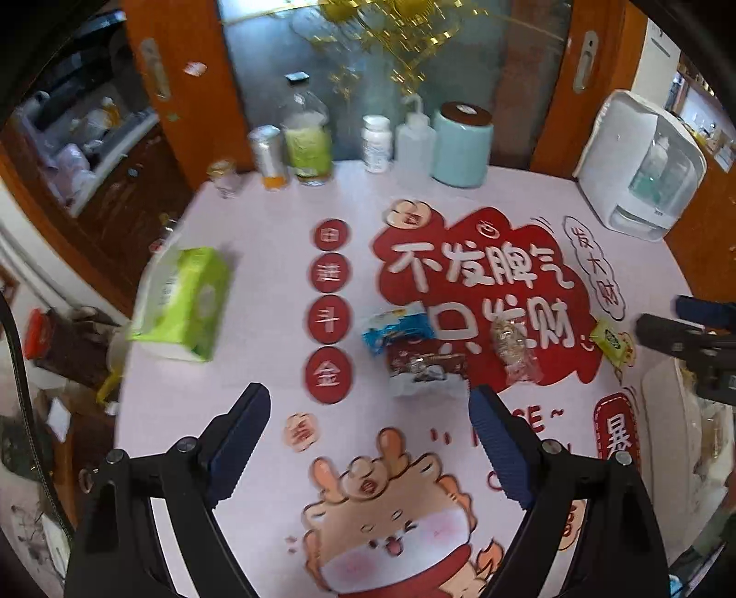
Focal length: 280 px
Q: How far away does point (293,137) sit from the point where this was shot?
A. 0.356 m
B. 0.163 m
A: A. 0.356 m
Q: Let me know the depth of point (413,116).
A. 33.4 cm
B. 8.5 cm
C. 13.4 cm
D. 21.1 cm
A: A. 33.4 cm
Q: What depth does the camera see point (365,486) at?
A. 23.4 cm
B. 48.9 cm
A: A. 23.4 cm
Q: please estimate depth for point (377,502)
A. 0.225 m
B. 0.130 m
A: A. 0.225 m
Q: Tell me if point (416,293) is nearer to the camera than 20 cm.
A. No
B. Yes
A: A. No
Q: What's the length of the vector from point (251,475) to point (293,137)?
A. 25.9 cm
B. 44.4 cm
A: B. 44.4 cm
